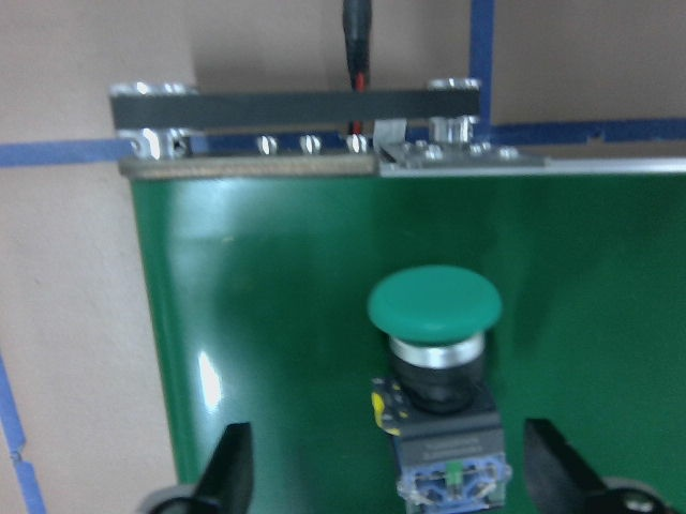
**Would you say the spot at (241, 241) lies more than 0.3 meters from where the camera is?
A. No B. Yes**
A

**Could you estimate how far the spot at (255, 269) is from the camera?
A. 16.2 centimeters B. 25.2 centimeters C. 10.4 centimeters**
A

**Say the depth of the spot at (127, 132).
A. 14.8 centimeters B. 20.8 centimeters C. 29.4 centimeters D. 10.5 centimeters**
A

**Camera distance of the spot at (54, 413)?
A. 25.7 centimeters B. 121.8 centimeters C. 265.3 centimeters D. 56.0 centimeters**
A

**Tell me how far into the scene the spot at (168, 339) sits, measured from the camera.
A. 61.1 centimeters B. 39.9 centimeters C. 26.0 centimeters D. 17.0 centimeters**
D

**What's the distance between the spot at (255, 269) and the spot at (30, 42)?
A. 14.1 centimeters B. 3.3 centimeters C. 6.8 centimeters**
A

